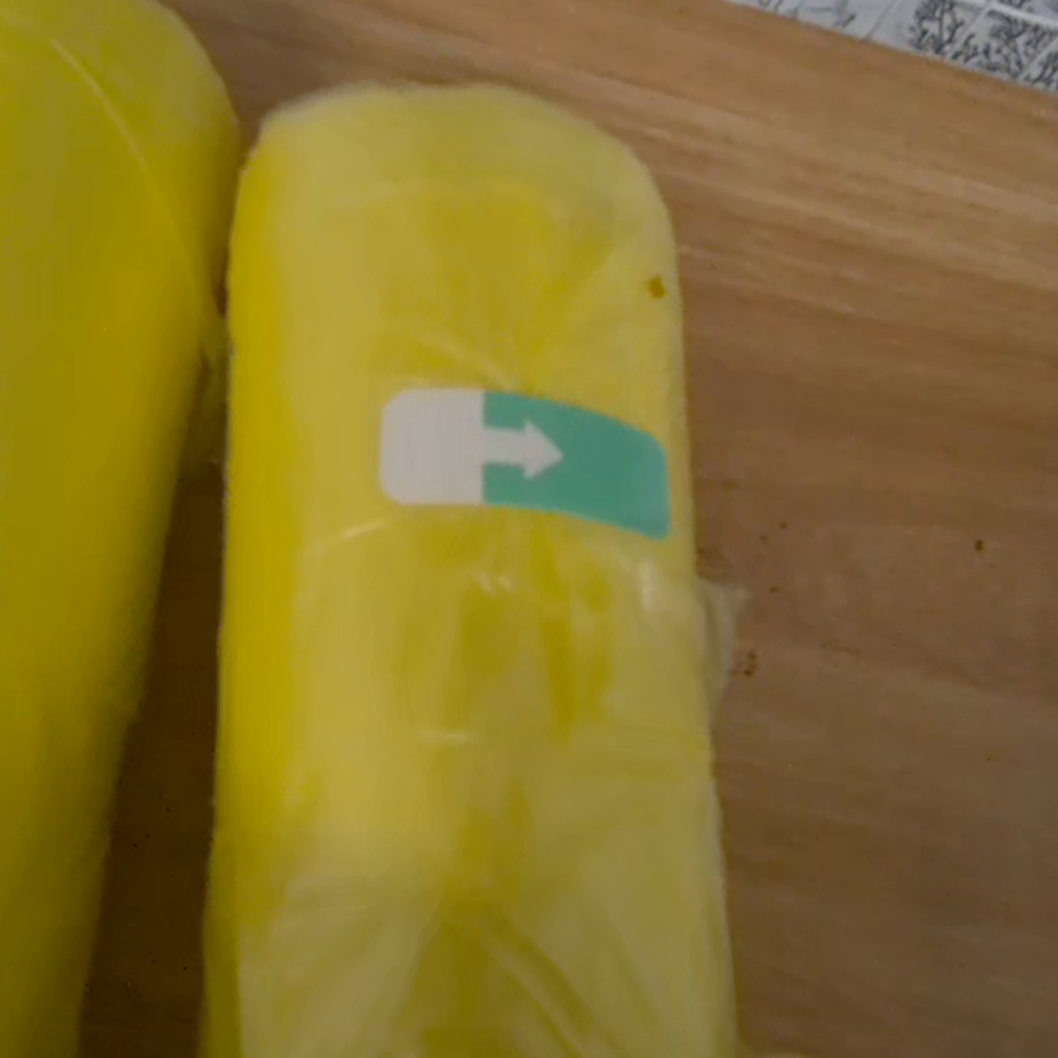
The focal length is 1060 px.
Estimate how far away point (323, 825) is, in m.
0.09
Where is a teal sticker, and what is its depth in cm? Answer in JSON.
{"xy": [473, 446], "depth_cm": 9.1}
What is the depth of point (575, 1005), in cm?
8.2
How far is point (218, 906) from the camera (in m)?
0.09
